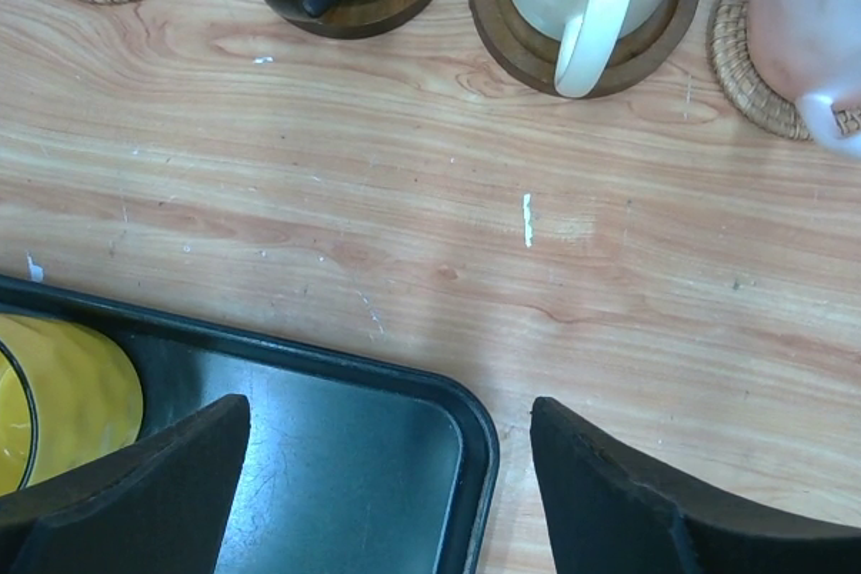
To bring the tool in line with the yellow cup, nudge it left.
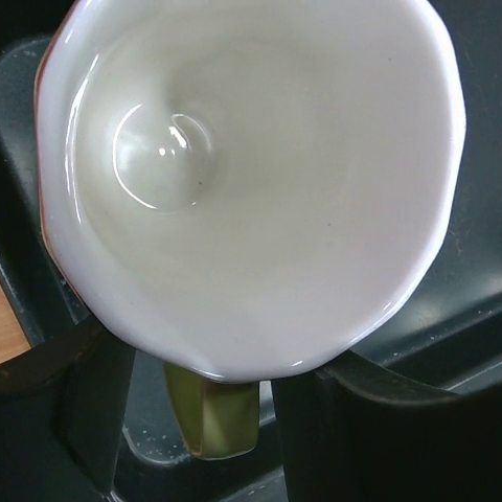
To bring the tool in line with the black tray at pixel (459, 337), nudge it right.
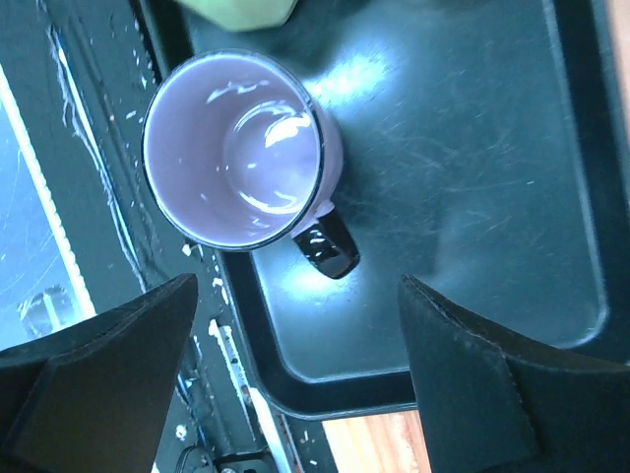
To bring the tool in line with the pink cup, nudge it left.
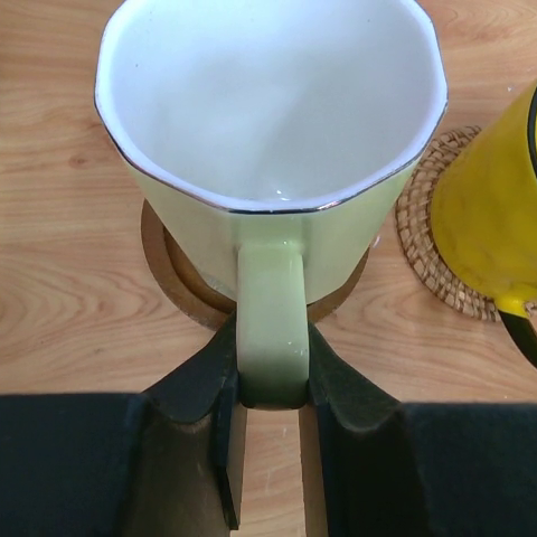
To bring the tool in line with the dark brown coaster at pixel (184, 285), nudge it left.
